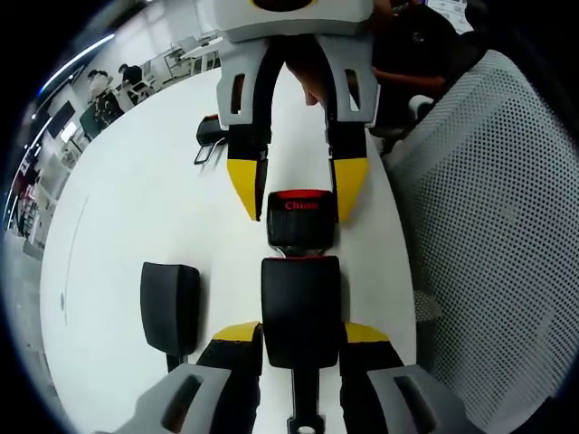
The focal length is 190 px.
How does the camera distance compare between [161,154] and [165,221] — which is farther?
[161,154]

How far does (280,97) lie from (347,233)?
22.7 centimetres

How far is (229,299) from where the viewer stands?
13.7 centimetres

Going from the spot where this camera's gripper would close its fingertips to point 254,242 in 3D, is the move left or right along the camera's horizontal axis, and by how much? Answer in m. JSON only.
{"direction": "left", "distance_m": 0.038}

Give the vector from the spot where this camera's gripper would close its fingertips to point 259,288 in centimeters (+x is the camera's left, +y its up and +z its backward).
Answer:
(3.2, 1.2, -2.4)

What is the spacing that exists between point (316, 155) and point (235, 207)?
0.10 metres

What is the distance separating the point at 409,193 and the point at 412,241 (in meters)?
0.05

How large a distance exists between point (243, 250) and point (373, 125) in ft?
0.44

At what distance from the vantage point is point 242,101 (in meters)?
0.10

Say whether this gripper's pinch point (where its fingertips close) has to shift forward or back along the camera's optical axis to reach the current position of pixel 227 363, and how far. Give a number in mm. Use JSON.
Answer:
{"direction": "back", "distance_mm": 56}

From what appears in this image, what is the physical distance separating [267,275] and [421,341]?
148mm

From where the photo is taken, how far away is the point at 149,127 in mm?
252

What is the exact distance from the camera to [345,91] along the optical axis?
0.300 feet

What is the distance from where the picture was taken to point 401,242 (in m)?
0.15

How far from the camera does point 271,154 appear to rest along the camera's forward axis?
0.624 feet

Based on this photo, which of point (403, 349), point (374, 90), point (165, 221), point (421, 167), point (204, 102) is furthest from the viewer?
point (204, 102)

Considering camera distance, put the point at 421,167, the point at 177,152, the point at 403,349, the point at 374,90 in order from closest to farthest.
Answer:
the point at 374,90
the point at 403,349
the point at 421,167
the point at 177,152

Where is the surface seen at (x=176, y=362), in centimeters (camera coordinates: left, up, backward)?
(10.1, -11.3, -10.7)

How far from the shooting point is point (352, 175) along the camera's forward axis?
0.12 m

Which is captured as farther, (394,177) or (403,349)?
(394,177)

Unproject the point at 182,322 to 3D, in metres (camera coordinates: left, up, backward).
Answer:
(0.086, -0.071, -0.112)

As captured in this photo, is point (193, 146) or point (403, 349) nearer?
point (403, 349)

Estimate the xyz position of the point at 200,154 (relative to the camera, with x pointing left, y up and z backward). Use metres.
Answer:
(0.116, 0.089, -0.198)

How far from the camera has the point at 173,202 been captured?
0.17m

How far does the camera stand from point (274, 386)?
10.8 cm

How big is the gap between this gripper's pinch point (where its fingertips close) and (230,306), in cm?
5.9

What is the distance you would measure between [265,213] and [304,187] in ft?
0.14
